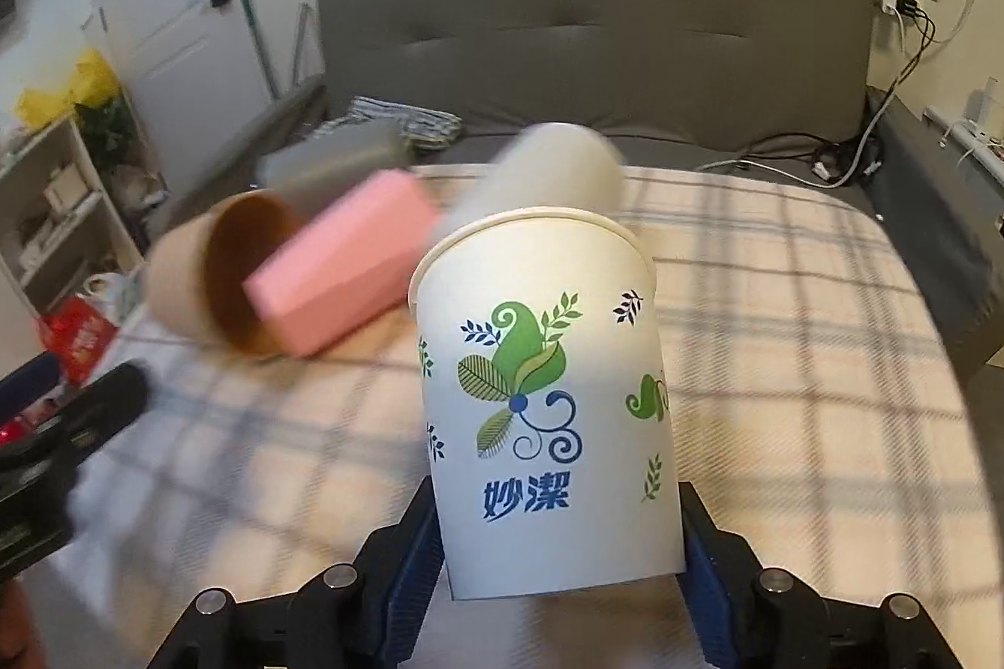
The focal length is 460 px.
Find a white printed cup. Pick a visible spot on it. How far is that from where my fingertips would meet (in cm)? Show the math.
Where the fingertips would meet: pixel (562, 496), depth ≈ 12.9 cm
White printed cup: pixel (548, 425), depth ≈ 8.7 cm
Forward = object depth − fingertip depth = 8.7 − 12.9 = -4.2 cm
Right of the fingertips ≈ -0.3 cm
Down from the fingertips ≈ -2.6 cm
Distance = √(forward² + right² + down²) = √((-4.2)² + (-0.3)² + (-2.6)²) = 4.9 cm
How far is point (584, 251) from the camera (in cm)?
10.1
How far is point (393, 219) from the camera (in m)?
0.203
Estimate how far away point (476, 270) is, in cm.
9.9
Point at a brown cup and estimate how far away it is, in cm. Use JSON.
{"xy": [202, 262], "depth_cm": 16.6}
